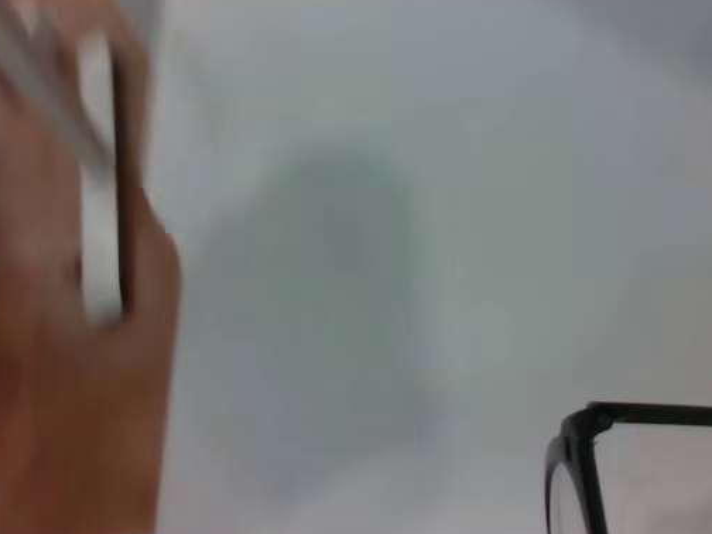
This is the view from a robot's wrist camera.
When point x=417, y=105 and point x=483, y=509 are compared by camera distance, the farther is point x=417, y=105.
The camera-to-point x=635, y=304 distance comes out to 32 centimeters.
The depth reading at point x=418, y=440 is 32 centimeters.
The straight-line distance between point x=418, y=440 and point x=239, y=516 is 7 centimeters.
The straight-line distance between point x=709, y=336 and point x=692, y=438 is 4 centimeters.
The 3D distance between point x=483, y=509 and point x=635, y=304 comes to 9 centimeters.
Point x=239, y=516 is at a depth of 32 centimeters.
